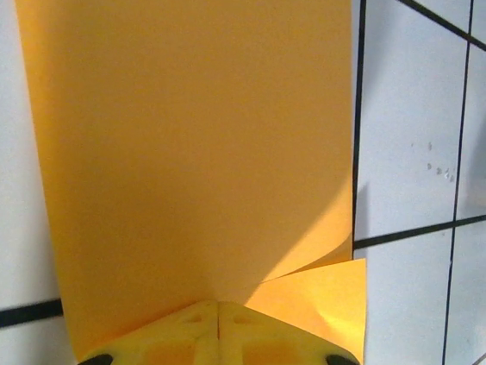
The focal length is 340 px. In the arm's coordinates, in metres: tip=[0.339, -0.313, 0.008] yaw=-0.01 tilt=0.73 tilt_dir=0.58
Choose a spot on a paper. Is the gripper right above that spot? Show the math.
Paper: pixel (193, 141)
Spot straight below the gripper: (210, 316)
Gap right in the picture: about -0.005 m
Gap up in the picture: about 0.048 m
Picture right, in the arm's axes = (cos(yaw), sin(yaw)) = (cos(-0.01), sin(-0.01)) = (1.000, -0.010)
Picture up, in the arm's axes = (-sin(yaw), cos(yaw)) = (0.010, 1.000)
Move = gap right * picture right + gap up * picture up = -0.005 * (1.000, -0.010) + 0.048 * (0.010, 1.000) = (-0.005, 0.048) m
Target = tip + move = (0.339, -0.313) + (-0.005, 0.048) = (0.334, -0.265) m
Length of the move = sqrt((-0.005)^2 + 0.048^2) = 0.048 m
Lined up (within 0.02 m)? 0.048 >= 0.02, so no
